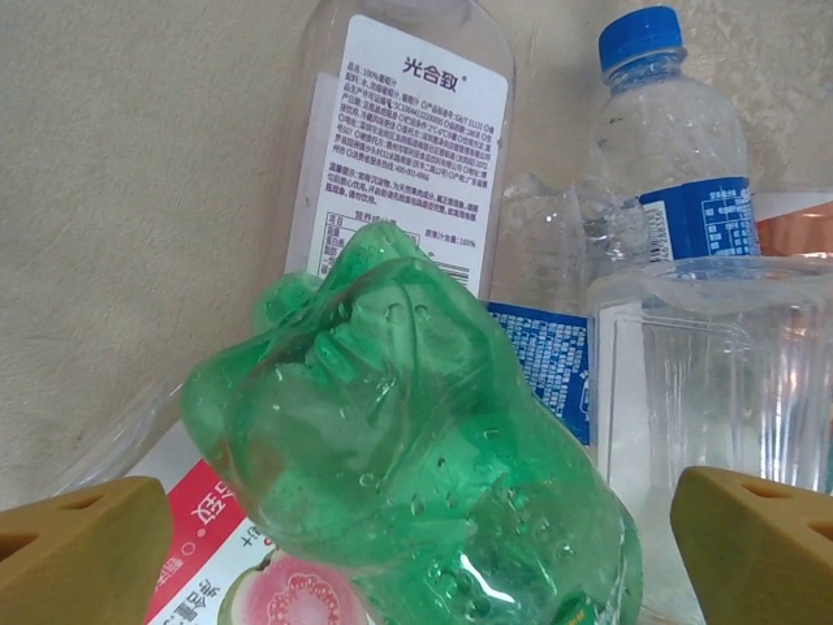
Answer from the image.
> Should the gripper move down or up in the image to line up with the crushed green bottle near (404, 430)?
up
> which one's closer to the fingertips, the blue-capped bottle near (664, 143) or the white-labelled bottle near (389, 143)?
the white-labelled bottle
> If a person carried the blue-capped bottle near (664, 143) to the crushed green bottle near (404, 430), would they be moving it farther from the camera or closer to the camera?
closer
> For a robot that picked up the crushed green bottle near (404, 430), which way would it carry it to reach the blue-capped bottle near (664, 143), left or right in the frame?
right
